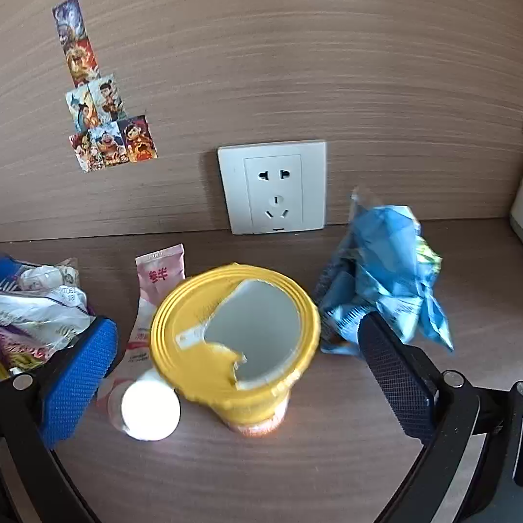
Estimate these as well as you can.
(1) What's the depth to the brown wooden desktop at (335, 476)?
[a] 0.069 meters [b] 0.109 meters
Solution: b
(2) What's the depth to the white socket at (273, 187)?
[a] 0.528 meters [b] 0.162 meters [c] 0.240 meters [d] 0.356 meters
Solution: c
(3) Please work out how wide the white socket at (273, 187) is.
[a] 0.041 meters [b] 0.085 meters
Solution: b
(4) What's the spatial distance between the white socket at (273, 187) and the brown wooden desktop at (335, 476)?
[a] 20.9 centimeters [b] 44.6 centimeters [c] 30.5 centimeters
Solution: a
